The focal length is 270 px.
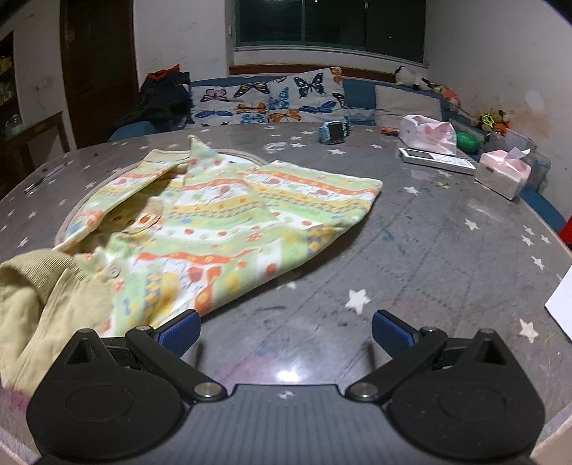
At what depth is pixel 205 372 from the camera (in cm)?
14.9

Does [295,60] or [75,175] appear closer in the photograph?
[75,175]

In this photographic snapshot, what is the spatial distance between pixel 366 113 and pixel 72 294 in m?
2.163

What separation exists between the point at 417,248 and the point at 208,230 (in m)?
0.207

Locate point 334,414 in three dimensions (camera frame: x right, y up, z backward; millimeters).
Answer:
(10, -36, -48)

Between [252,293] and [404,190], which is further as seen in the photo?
[404,190]

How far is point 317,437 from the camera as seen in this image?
42 millimetres

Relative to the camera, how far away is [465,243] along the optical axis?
0.805 ft

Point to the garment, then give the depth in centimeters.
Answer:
(229,222), 26.5 centimeters

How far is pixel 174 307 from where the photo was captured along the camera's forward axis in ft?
0.586

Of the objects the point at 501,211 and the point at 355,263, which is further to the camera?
the point at 501,211

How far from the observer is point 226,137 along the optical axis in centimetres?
50.7

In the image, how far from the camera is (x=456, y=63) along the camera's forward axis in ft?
5.475

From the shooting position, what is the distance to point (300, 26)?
202.6 cm

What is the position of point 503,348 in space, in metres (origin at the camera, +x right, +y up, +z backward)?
(0.073, -0.034, -0.062)

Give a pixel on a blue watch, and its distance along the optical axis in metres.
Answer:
(334, 132), 0.462 metres

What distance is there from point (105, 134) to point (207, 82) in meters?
1.171

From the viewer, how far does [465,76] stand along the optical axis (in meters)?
1.620

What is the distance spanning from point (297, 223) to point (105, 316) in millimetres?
190

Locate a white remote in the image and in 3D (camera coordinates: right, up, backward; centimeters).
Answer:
(438, 161), at (27.4, 15.5, -40.3)
